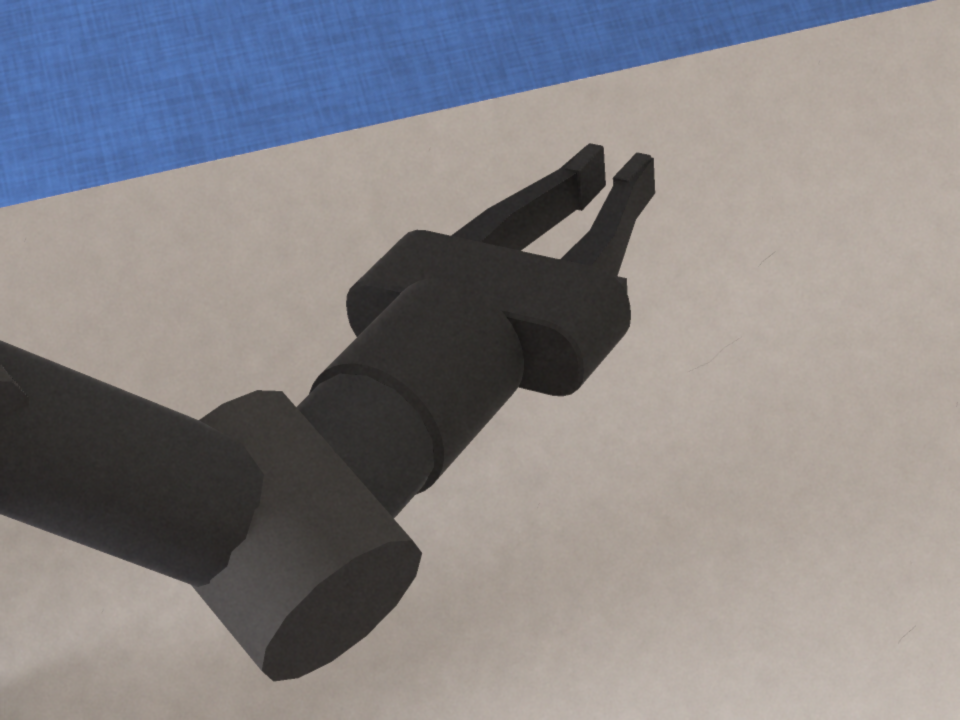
Q: What's the 3D distance the spot at 0,462 to the spot at 177,407?
(1) 0.4 meters (2) 0.8 meters (3) 1.2 meters (4) 0.6 meters
A: (1) 0.4 meters
Q: Estimate the camera's range to the spot at 418,271.
(1) 1.1 meters (2) 4.4 meters (3) 2.2 meters (4) 8.8 meters
A: (1) 1.1 meters
Q: Next, the distance between the spot at 443,27 and the spot at 191,631.
(1) 0.6 meters (2) 1.3 meters (3) 2.6 meters
A: (2) 1.3 meters
Q: If I'm looking through this camera, how far away is the spot at 443,27?
(1) 1.3 meters (2) 4.6 meters (3) 2.4 meters
A: (3) 2.4 meters
Q: depth of the spot at 0,462
(1) 0.4 meters (2) 1.4 meters (3) 0.9 meters (4) 0.6 meters
A: (3) 0.9 meters
Q: how far away is the spot at 96,715 from the camera in this shot
(1) 1.2 meters (2) 0.6 meters
A: (1) 1.2 meters
